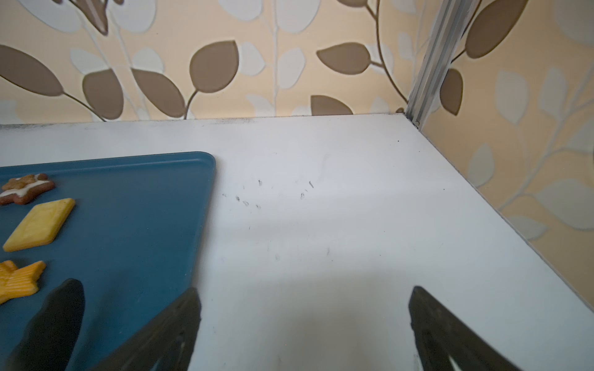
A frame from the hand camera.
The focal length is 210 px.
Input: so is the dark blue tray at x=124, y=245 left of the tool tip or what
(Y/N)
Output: Y
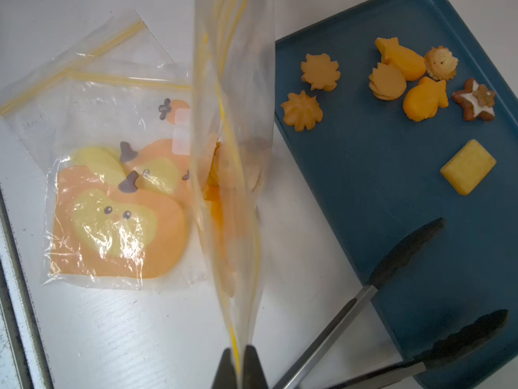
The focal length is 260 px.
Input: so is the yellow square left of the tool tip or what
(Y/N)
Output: N
